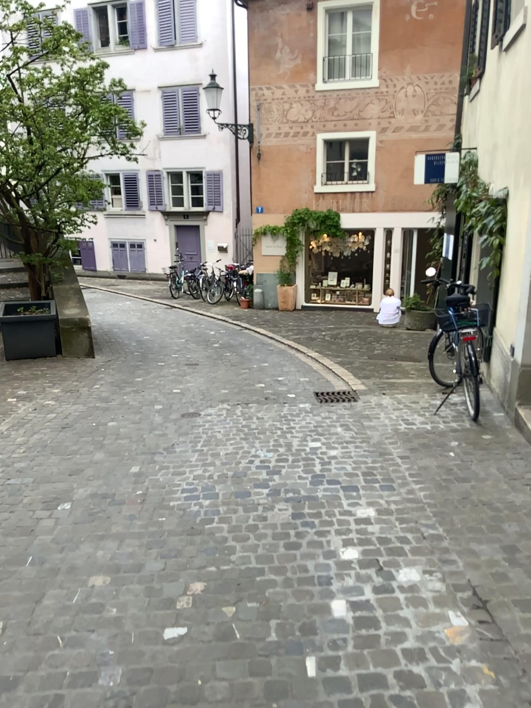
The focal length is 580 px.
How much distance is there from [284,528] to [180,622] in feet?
2.88

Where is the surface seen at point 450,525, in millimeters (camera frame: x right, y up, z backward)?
(966, -929, -3031)

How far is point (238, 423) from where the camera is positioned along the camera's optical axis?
4.85 m

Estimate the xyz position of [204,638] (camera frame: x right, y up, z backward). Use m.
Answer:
(-0.23, -1.12, -2.24)

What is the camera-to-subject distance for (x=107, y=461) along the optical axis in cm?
407

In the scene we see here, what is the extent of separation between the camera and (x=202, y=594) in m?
2.52

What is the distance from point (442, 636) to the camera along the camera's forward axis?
7.20ft

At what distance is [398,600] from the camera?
95.3 inches

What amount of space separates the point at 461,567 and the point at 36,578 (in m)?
1.95

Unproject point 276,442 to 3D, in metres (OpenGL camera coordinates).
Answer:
(0.09, -0.72, -4.38)

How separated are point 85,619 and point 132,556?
19.2 inches

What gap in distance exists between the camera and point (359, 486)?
11.7 ft

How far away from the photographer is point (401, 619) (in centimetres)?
230

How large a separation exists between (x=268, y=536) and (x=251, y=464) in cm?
99

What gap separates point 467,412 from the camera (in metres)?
4.97

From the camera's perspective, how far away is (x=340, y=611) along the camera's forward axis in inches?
93.1
